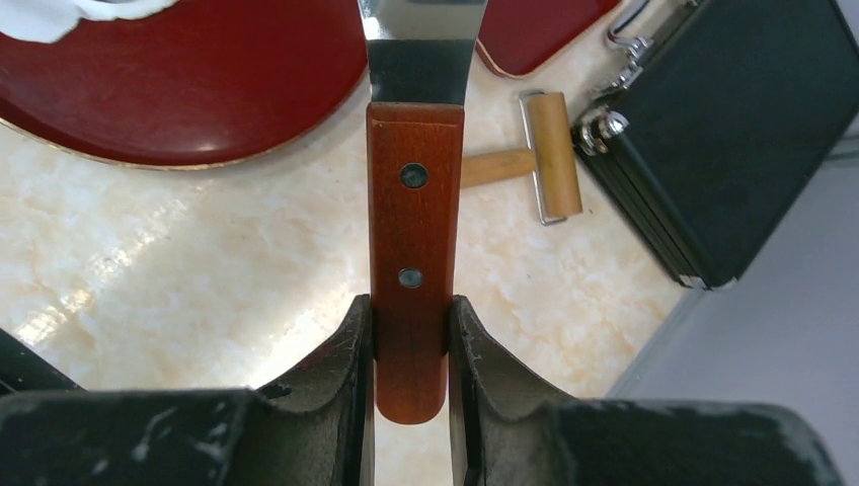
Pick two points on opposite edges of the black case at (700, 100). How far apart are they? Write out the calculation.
Actual size ≈ 23.8 cm
Edge pixels: (610, 36), (808, 178)
Size in the image = √((808 − 610)² + (178 − 36)²) = 244 px
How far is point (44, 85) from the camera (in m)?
0.272
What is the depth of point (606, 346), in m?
0.430
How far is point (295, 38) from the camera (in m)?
0.320
